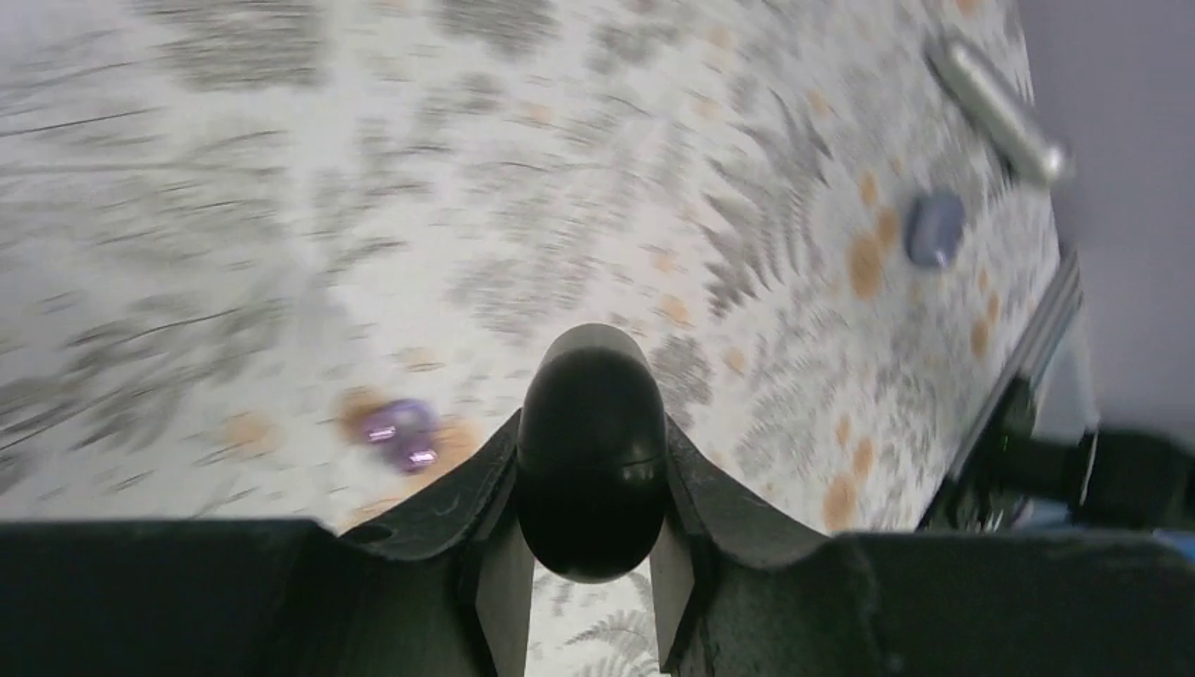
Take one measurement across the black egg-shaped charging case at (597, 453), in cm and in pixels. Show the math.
True size ≈ 2.3 cm
Endpoints: (520, 453), (665, 453)
Size in the image = 665 - 520 = 145 px
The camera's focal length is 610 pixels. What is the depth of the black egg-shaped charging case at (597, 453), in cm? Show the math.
Depth = focal length * true size / size in the image = 610 * 2.3 / 145 = 9.7 cm
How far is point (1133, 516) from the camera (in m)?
0.480
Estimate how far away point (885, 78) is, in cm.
43.7
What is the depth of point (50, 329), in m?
0.171
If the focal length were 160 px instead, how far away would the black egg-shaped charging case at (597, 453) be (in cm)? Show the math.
Depth = focal length * true size / size in the image = 160 * 2.3 / 145 = 2.5 cm
